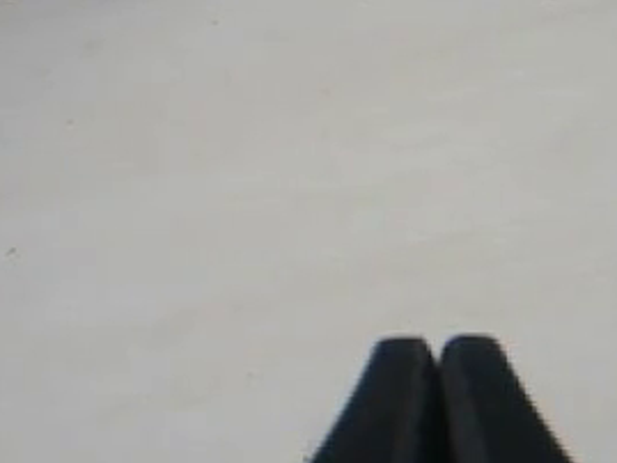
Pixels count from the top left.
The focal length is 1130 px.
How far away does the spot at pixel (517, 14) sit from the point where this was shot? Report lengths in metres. 0.554 metres
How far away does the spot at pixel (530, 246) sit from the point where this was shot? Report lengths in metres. 0.415 metres
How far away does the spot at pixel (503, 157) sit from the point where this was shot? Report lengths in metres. 0.464 metres
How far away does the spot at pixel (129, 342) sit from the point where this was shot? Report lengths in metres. 0.430 metres
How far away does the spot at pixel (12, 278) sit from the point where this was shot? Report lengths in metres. 0.480 metres
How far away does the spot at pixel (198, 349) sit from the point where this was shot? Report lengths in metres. 0.418 metres
